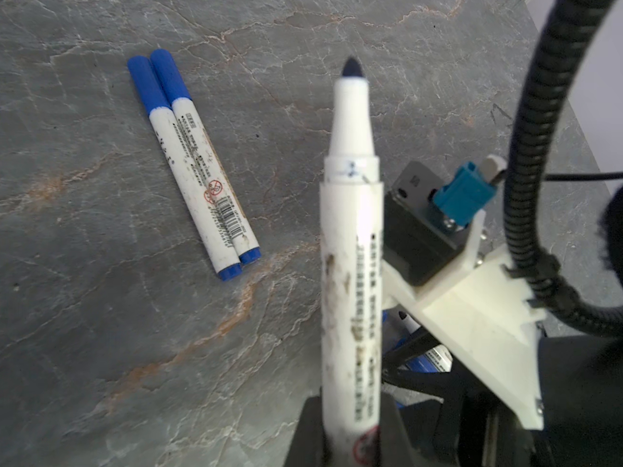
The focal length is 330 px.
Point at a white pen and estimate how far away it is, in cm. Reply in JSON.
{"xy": [218, 190], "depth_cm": 19.4}
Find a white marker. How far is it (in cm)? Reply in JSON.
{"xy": [209, 226], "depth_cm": 18.5}
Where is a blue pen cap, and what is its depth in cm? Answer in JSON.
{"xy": [161, 58], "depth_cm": 20.2}
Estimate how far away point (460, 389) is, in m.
0.13
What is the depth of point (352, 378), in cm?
6.5
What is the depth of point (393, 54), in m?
0.34
